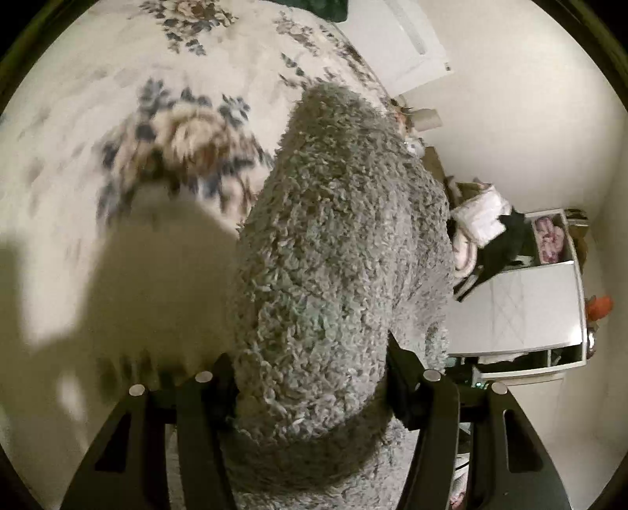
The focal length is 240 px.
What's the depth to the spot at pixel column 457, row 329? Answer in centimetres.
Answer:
~207.9 cm
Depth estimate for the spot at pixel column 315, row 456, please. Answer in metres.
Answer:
~0.061 m
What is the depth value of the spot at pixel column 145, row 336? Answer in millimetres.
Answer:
~173 mm
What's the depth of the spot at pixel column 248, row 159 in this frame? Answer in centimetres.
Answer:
~29.9 cm
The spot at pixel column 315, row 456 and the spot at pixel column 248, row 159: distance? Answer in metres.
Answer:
~0.331 m
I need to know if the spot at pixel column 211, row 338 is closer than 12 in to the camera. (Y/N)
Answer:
Y
